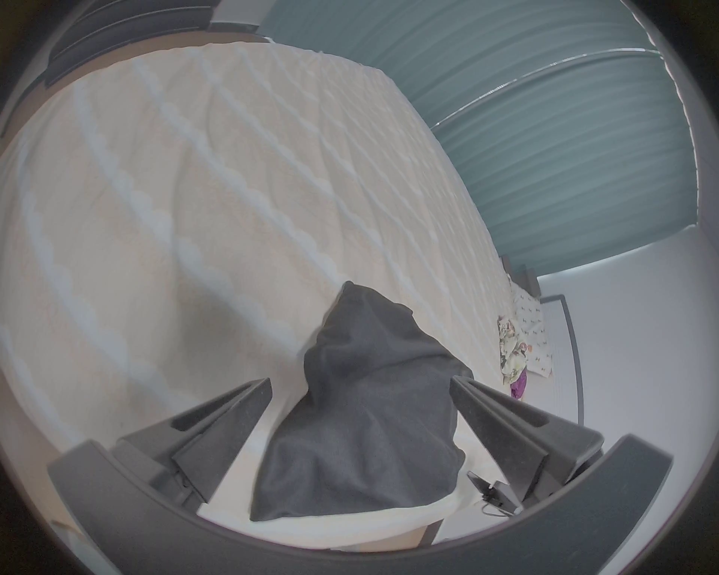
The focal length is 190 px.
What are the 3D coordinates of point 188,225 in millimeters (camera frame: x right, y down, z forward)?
(-118, -43, 105)

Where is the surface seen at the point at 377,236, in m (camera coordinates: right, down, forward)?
(0.024, -0.065, 0.243)

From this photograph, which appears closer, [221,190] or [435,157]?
[221,190]

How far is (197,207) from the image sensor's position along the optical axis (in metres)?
0.110

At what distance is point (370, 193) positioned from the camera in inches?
10.15

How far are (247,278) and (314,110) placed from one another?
0.900 feet

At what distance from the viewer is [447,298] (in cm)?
35.5

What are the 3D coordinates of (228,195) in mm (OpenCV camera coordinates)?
(-103, -73, 128)

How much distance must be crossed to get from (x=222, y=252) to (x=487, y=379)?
25.82 inches

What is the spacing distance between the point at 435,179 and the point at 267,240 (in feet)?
1.892

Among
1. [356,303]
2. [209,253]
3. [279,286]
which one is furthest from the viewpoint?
[356,303]

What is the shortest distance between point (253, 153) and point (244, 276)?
0.123 m

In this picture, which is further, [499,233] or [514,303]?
[499,233]

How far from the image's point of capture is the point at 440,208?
0.464 metres

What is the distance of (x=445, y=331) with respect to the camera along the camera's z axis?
0.320m

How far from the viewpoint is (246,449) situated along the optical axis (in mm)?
97

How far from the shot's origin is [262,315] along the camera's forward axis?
13.1 cm

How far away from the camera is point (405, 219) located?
1.013ft

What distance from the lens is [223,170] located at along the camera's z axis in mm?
127

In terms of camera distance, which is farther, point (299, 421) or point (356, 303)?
point (356, 303)

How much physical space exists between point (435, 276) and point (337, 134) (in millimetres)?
284

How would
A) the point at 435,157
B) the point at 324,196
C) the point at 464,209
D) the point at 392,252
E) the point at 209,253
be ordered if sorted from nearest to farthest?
the point at 209,253 → the point at 324,196 → the point at 392,252 → the point at 435,157 → the point at 464,209

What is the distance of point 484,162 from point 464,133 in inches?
10.05
